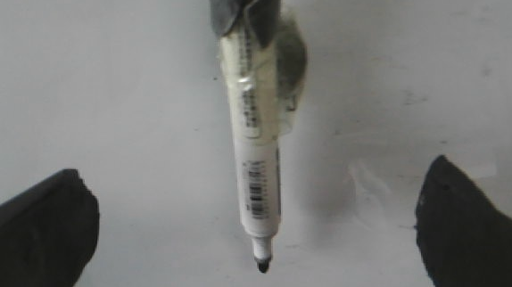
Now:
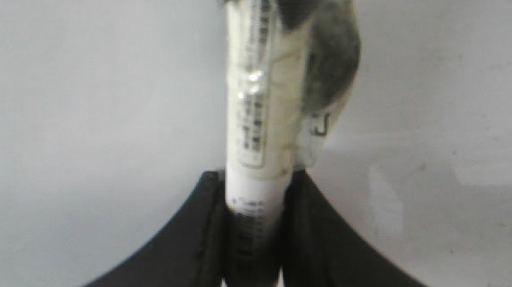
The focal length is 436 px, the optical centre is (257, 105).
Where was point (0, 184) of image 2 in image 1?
[52, 133]
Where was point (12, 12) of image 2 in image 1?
[67, 3]
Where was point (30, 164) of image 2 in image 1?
[76, 117]
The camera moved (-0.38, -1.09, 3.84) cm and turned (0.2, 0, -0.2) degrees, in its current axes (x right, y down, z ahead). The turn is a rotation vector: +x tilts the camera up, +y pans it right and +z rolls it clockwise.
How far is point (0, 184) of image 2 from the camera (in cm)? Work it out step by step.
In image 1: (52, 133)
Lens distortion: small
Without the rotation = (52, 133) rotated by (-0.2, 0, 0.2) degrees = (52, 134)
Disparity in x = 52 - 0 = 52 px
Pixels from centre = 52 - 257 = -205 px
Depth = (focal length * move right - pixels from centre * move ahead) / disparity = (436 * (-0.38) - (-205) * 3.84) / 52 = (-165.68 - (-787.2)) / 52 = 621.52 / 52 = 12.0 cm
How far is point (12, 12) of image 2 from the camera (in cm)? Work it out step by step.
In image 1: (67, 3)
Lens distortion: small
Without the rotation = (67, 3) rotated by (-0.2, 0, 0.2) degrees = (68, 4)
Disparity in x = 68 - 12 = 56 px
Pixels from centre = 68 - 257 = -189 px
Depth = (focal length * move right - pixels from centre * move ahead) / disparity = (436 * (-0.38) - (-189) * 3.84) / 56 = (-165.68 - (-725.76)) / 56 = 560.08 / 56 = 10.0 cm
